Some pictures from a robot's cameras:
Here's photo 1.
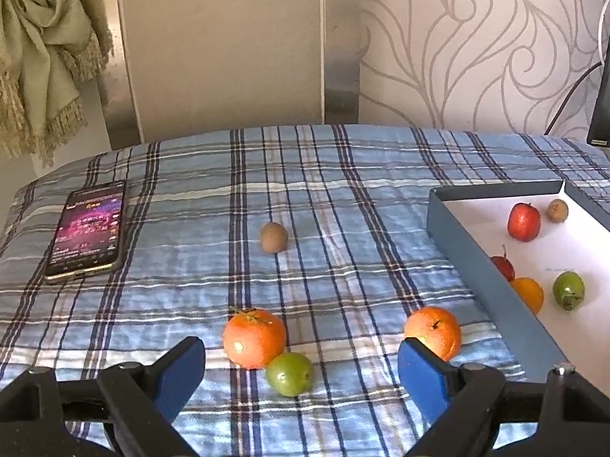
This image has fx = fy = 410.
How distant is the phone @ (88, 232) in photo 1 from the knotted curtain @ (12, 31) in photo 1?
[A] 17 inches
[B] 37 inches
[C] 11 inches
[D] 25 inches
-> C
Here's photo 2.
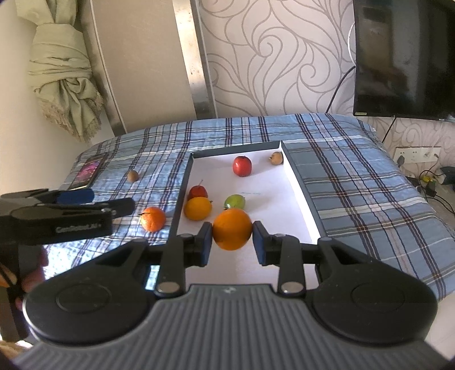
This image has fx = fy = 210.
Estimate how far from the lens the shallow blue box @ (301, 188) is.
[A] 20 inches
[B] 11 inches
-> B
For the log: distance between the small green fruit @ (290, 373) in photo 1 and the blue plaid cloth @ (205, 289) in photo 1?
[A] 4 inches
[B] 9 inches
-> A
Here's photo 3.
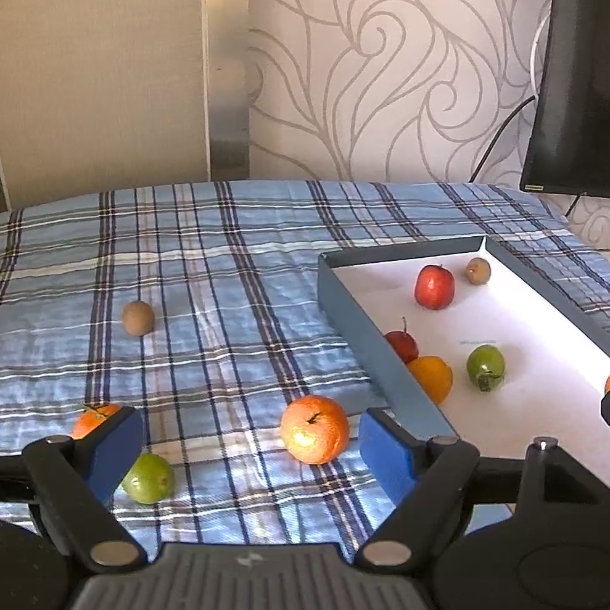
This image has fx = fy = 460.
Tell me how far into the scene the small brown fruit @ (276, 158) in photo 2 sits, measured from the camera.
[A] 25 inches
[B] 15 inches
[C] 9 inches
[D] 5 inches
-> B
